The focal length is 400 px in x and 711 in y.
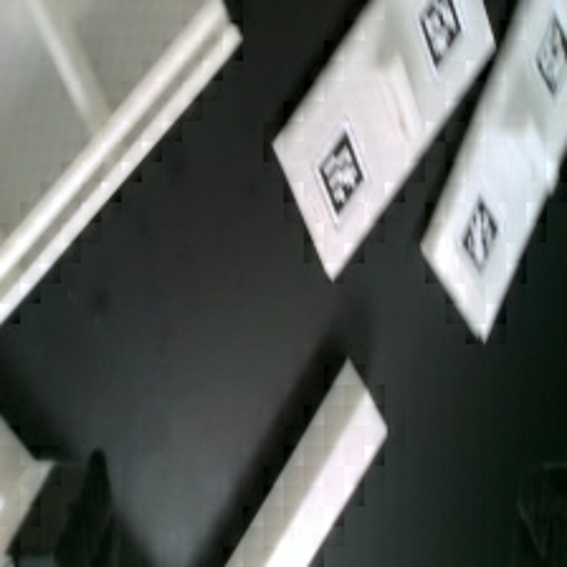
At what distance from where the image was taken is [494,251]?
10.00 inches

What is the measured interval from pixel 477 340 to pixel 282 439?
0.140m

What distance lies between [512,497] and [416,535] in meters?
0.079

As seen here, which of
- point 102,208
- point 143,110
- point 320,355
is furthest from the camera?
point 320,355

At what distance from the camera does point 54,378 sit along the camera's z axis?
0.722 feet

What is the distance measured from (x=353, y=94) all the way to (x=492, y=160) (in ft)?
0.307

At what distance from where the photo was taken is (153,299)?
0.226 meters

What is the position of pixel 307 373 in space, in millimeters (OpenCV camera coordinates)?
(13, 34, 252)

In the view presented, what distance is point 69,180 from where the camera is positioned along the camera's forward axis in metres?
0.161

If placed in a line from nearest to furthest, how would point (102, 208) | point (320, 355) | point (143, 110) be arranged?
point (143, 110) → point (102, 208) → point (320, 355)

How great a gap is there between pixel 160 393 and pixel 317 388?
0.314 ft

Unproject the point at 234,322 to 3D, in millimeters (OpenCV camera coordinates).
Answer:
(-32, 15, 238)

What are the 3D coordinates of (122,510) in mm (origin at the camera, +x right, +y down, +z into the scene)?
(-98, 77, 238)

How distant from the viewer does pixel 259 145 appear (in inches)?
8.97

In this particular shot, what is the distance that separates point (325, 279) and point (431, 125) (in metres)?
0.080

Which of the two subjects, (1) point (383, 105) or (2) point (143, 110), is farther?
(1) point (383, 105)

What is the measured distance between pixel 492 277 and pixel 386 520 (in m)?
0.116

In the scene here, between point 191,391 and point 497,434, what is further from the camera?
point 497,434

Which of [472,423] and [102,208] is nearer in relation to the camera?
[102,208]

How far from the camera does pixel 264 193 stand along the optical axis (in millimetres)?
232

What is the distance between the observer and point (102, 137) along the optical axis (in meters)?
0.162

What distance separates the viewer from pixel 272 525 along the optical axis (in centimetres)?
23.9

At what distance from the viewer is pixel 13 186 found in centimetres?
20.4
